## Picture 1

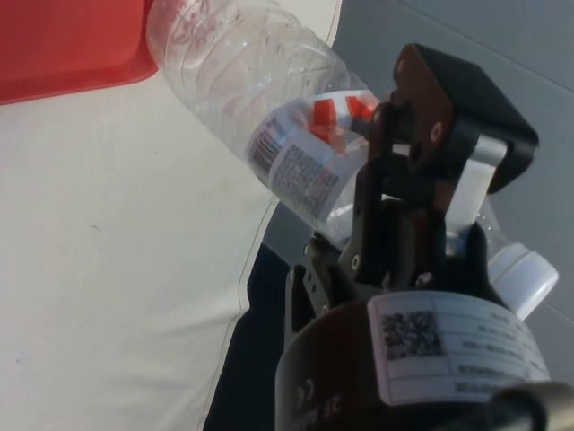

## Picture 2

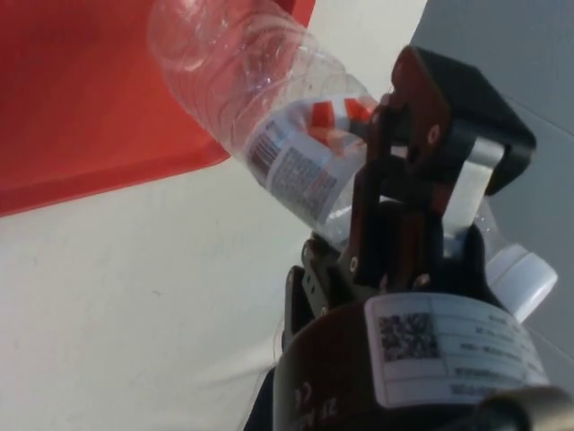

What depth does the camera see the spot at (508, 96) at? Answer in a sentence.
It's 105cm away.

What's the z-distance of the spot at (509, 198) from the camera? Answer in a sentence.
I'd say 114cm.

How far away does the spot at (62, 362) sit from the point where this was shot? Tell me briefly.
About 49cm.

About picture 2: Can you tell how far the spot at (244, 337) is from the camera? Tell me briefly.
About 73cm.

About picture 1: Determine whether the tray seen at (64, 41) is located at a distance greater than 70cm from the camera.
No.

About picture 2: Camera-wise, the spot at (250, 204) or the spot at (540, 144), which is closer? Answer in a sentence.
The spot at (250, 204) is the nearer one.

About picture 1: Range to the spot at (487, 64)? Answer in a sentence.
It's roughly 104cm from the lens.

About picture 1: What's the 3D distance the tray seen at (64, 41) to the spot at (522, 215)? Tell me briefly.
100cm

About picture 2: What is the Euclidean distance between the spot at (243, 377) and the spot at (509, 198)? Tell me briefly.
Around 68cm, point to point.

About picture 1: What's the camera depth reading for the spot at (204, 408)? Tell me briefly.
Depth: 100cm.

